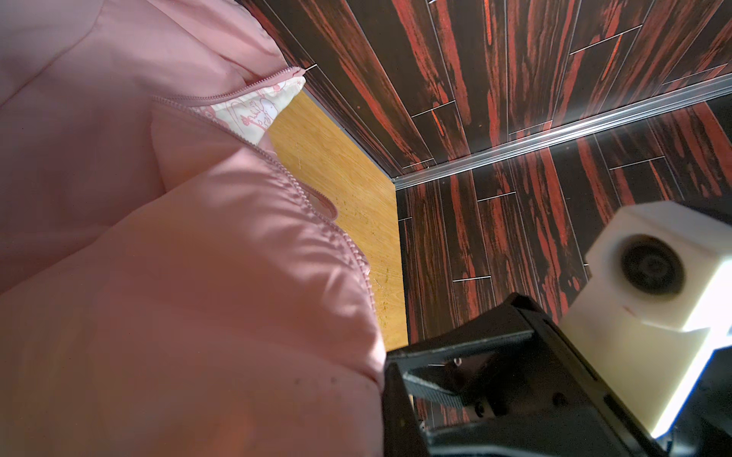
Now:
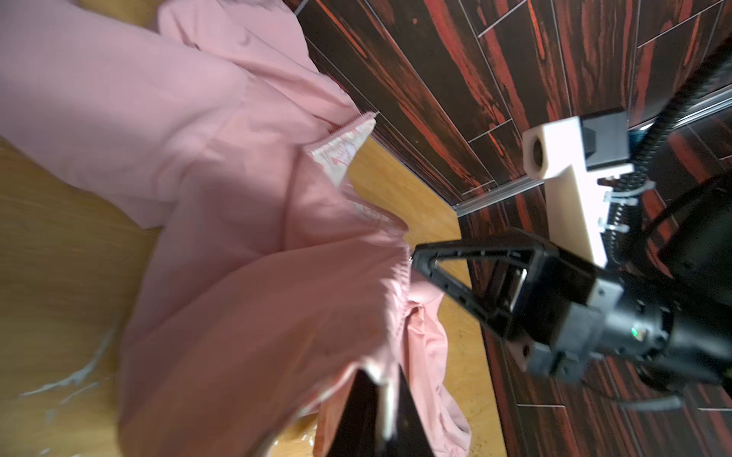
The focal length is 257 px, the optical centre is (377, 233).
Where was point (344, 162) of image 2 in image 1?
[259, 123]
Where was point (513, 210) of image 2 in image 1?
[447, 190]
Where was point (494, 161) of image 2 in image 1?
[435, 140]
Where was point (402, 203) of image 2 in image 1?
[336, 173]
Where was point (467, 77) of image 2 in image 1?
[415, 46]
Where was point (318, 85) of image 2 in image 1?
[229, 19]
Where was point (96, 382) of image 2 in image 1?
out of view
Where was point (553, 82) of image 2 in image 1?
[495, 71]
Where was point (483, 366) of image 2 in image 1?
[401, 333]
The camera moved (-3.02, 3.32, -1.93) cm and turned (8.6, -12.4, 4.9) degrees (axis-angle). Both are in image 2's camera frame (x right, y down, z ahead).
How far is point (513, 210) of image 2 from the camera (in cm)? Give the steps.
Same point in image 1: (447, 190)
Lens distortion: small
Without the rotation = (447, 190) rotated by (-8.6, 12.4, -4.9) degrees = (507, 218)
Parallax in y = 218 - 210 = 8 px, too small to triangulate
Depth ~ 84.2 cm
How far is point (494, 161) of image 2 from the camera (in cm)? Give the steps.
Same point in image 1: (435, 140)
Lens distortion: small
Without the rotation = (435, 140) rotated by (-8.6, 12.4, -4.9) degrees = (486, 170)
Parallax in y = 170 - 161 = 9 px, too small to triangulate
Depth ~ 75.0 cm
